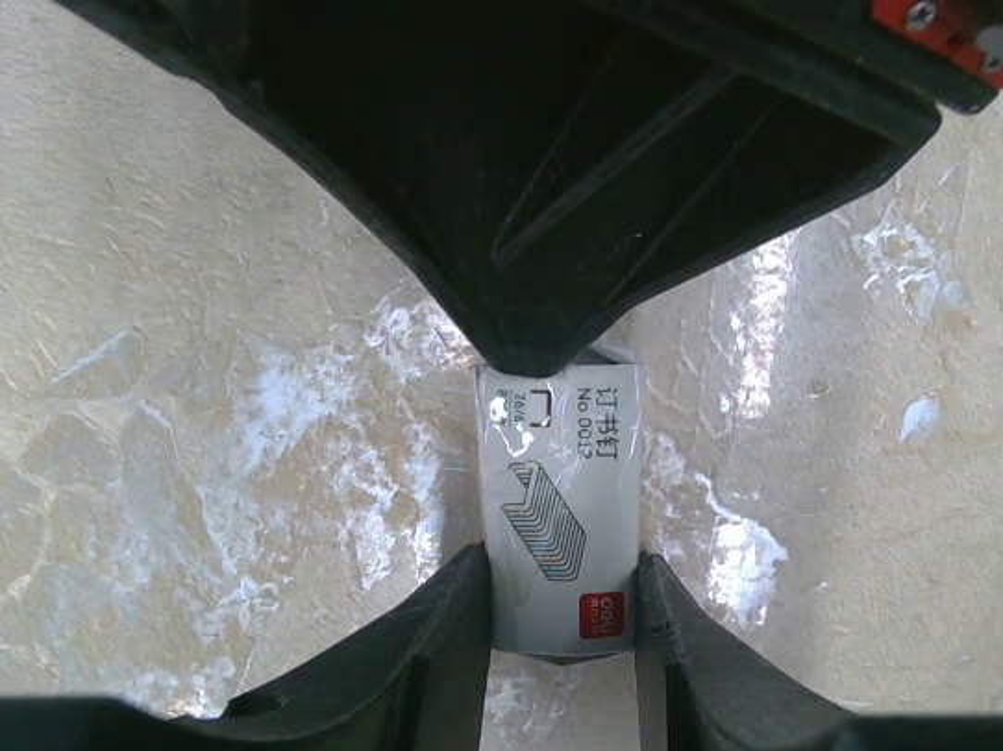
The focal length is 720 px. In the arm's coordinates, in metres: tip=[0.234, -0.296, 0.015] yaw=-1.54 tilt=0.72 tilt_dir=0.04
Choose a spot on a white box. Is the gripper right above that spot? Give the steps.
White box: pixel (561, 435)
Spot straight below the gripper: (564, 568)
Offset right in the picture ~ 0.000 m
Offset up in the picture ~ 0.029 m
Picture right, in the arm's axes = (cos(yaw), sin(yaw)) = (cos(-1.54), sin(-1.54)) = (0.031, -1.000)
Picture up, in the arm's axes = (-sin(yaw), cos(yaw)) = (1.000, 0.031)
Move = offset right * picture right + offset up * picture up = 0.000 * (0.031, -1.000) + 0.029 * (1.000, 0.031) = (0.029, 0.001) m
Target = tip + move = (0.234, -0.296) + (0.029, 0.001) = (0.263, -0.295) m
Distance to move = sqrt(0.029**2 + 0.001**2) = 0.029 m
Lined up (within 0.02 m)? 0.029 >= 0.02, so no
